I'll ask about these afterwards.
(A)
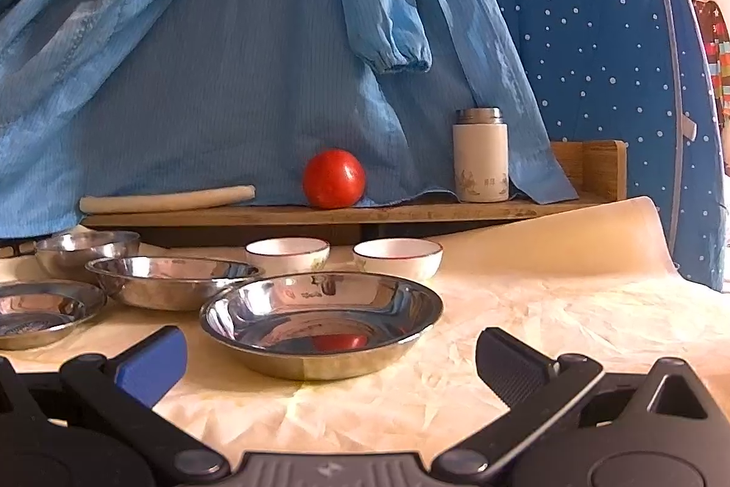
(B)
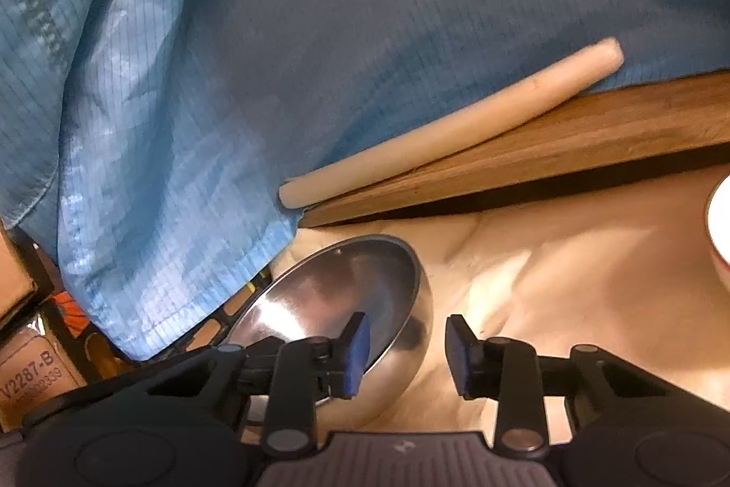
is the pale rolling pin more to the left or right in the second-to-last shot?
left
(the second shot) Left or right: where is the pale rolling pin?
right
